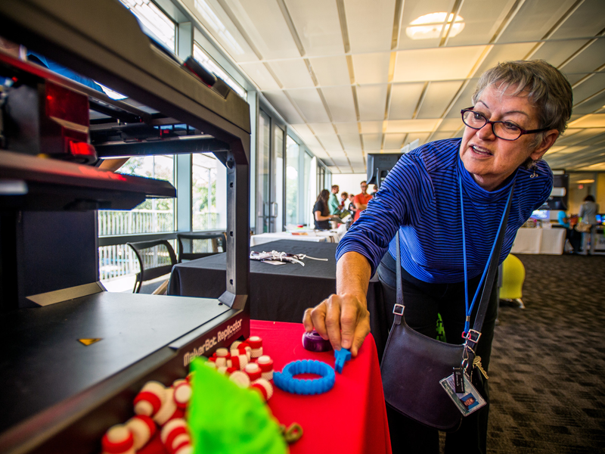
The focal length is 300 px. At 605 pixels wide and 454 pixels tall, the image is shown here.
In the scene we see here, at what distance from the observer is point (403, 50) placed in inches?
145

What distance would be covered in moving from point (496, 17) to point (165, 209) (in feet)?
13.7

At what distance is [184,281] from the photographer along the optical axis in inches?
63.4

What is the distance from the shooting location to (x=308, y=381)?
44cm

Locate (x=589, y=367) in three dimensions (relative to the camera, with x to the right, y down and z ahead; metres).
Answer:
(1.95, 0.95, 2.03)

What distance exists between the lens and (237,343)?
0.53 m

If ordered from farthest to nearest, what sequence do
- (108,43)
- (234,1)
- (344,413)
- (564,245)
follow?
(564,245) > (234,1) > (344,413) > (108,43)

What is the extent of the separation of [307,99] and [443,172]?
16.2 feet

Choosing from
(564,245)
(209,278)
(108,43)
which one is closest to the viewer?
(108,43)

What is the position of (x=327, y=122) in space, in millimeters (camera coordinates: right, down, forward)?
(550, -2345, 6703)

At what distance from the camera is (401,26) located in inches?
128

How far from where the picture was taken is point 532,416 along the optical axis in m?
1.52

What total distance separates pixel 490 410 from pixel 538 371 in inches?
27.5

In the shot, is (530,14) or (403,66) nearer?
(530,14)

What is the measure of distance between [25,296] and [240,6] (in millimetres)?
3325

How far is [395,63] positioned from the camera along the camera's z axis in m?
4.02

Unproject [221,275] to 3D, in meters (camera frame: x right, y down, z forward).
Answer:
(-0.42, 0.25, 1.53)

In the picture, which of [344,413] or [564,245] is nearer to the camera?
[344,413]

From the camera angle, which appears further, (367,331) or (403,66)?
(403,66)

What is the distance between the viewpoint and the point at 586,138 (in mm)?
7398

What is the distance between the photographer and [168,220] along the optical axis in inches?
146

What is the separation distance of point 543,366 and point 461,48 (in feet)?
11.5

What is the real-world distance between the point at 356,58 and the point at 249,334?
4.15 m
